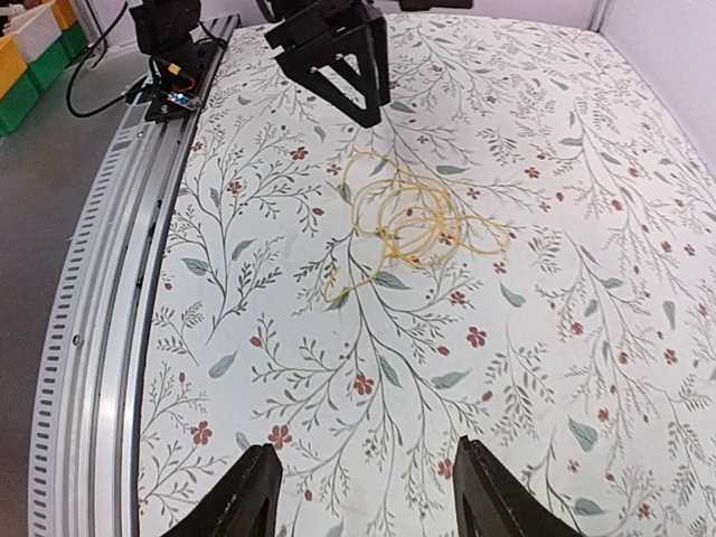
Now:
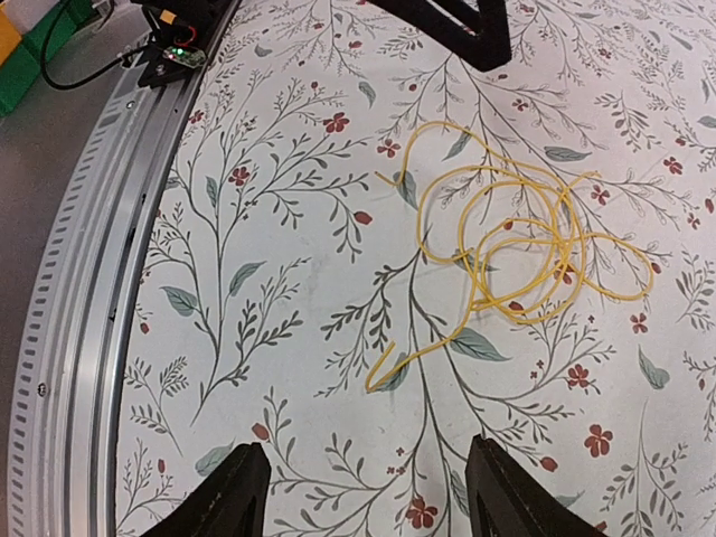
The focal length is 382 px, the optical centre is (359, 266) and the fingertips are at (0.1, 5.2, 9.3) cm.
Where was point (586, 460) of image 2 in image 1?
[469, 349]
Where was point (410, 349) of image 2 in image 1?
[349, 284]
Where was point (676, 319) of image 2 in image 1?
[528, 265]
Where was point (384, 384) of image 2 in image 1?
[334, 305]
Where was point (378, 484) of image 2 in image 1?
[334, 367]
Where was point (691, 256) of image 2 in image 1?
[541, 228]
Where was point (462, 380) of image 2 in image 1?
[382, 301]
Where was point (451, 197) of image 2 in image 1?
[373, 198]
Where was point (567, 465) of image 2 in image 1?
[456, 352]
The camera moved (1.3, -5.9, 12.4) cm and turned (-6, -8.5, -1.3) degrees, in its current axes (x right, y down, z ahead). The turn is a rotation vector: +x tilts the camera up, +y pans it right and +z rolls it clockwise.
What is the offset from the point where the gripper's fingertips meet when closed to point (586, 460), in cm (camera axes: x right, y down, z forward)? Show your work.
Same point in image 1: (469, 349)
Lens distortion: too large to triangulate
Estimated depth ≈ 15.0 cm
Right of the camera ≈ 11.3 cm
Down from the camera ≈ 9.7 cm
From the fingertips = (right, down, depth) - fingertips = (11.3, 9.7, 15.0) - (0.1, 5.2, 9.3) = (11.2, 4.5, 5.7) cm
Is that point where the fingertips would close? no
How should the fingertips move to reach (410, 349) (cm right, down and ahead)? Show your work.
Same point in image 1: (349, 284)
Lens distortion: small
Corrected for the turn = (349, 284) rotated by (6, 8.5, 1.3) degrees = (406, 244)
Disparity in y = 244 - 349 = -105 px
Pixels from centre = 244 - 266 = -22 px
Depth = (focal length × move down - pixels from centre × move ahead) / disparity = (382 × (-5.9) - (-22) × 12.4) / (-105) = (-2253.8 - (-272.8)) / (-105) = -1981 / (-105) = 18.9 cm
Right of the camera = (x - centre x) × depth / focal length = (410 - 359) × 18.9 / 382 = 2.5 cm
Down from the camera = (y - centre y) × depth / focal length = (349 - 266) × 18.9 / 382 = 4.1 cm
From the fingertips = (right, down, depth) - fingertips = (2.5, 4.1, 18.9) - (0.1, 5.2, 9.3) = (2.4, -1.1, 9.6) cm
Is that point where the fingertips would close? no
